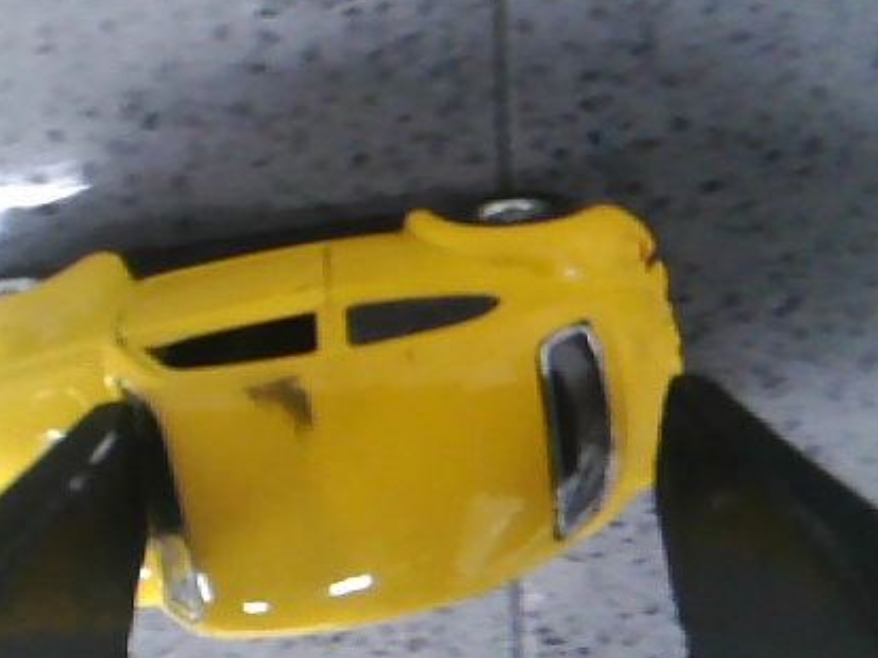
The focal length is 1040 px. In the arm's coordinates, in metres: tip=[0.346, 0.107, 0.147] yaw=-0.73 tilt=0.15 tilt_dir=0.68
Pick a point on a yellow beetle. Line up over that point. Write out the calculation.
Yellow beetle: pixel (406, 410)
Where the gripper would land: (418, 470)
Error right in the picture: about -0.001 m
Error up in the picture: about 0.009 m
Picture right, in the arm's axes = (cos(yaw), sin(yaw)) = (cos(-0.73), sin(-0.73)) = (0.745, -0.667)
Picture up, in the arm's axes = (-sin(yaw), cos(yaw)) = (0.667, 0.745)
Move = error right * picture right + error up * picture up = -0.001 * (0.745, -0.667) + 0.009 * (0.667, 0.745) = (0.005, 0.007) m
Goal = tip + move = (0.346, 0.107) + (0.005, 0.007) = (0.351, 0.114) m
Distance to move = sqrt(0.005^2 + 0.007^2) = 0.009 m
Lined up before moving (within 0.02 m)? 0.009 < 0.02, so yes
